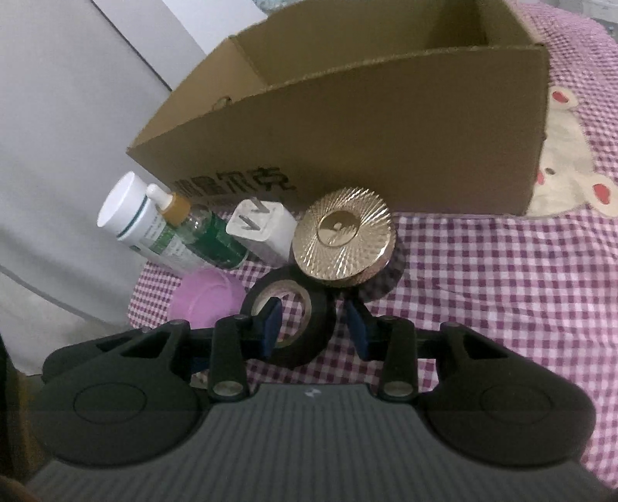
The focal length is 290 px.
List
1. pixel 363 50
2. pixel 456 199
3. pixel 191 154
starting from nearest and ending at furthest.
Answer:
pixel 456 199, pixel 191 154, pixel 363 50

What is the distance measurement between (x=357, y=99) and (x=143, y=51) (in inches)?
48.86

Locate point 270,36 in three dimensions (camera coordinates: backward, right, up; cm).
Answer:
(-29.3, -5.5, 26.0)

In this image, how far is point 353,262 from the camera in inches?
5.19

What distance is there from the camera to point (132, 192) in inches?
7.20

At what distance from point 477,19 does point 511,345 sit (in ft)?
0.963

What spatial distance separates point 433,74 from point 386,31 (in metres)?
0.232

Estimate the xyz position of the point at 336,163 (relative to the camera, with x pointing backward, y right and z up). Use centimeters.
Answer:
(-15.5, 1.2, 4.4)

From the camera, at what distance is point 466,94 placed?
84 mm

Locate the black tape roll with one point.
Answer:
[289,324]

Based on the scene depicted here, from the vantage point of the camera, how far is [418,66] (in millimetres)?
81

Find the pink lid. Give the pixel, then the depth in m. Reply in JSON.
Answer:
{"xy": [206, 295], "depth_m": 0.213}

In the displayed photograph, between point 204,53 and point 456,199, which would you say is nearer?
point 456,199

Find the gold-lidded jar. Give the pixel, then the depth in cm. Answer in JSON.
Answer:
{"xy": [343, 241], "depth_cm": 13.9}

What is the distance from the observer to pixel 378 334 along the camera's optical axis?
9.4cm

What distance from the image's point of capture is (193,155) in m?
0.193

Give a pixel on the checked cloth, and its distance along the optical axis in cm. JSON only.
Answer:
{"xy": [502, 293], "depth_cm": 12.2}

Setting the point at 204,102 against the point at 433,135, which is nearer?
the point at 433,135

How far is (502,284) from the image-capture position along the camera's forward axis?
12.5 cm

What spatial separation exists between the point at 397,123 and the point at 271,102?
0.194 ft

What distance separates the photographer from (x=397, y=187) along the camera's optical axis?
6.19 inches
